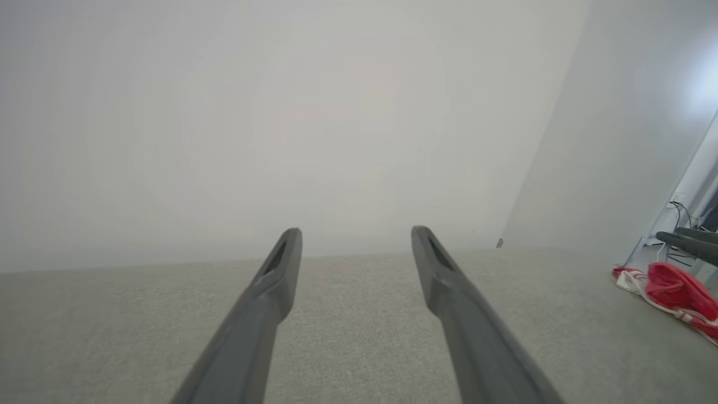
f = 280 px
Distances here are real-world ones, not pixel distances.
How far do you reckon the point at (129, 185) is from the point at (98, 22)? Answer in a sentence.
=> The segment joining the point at (129, 185) and the point at (98, 22) has a length of 21.7 centimeters.
I want to know how far the point at (583, 375) is from the camera. Answer in a sentence.
=> The distance between the camera and the point at (583, 375) comes out to 23.7 centimeters.
Estimate the true distance between the point at (299, 36) and the point at (583, 375). Answer in a sentence.
=> The direct distance between the point at (299, 36) and the point at (583, 375) works out to 51.5 centimeters.
Give me the depth of the point at (349, 50). Answer in a sentence.
=> In camera coordinates, the point at (349, 50) has a depth of 43.2 centimeters.
How far is the point at (299, 36) from where the picture was taken? Tell me briefly.
=> The point at (299, 36) is at a depth of 39.9 centimeters.
For this image, determine the depth of the point at (129, 185). Answer in a sentence.
=> Measured from the camera, the point at (129, 185) is 40.2 centimeters away.
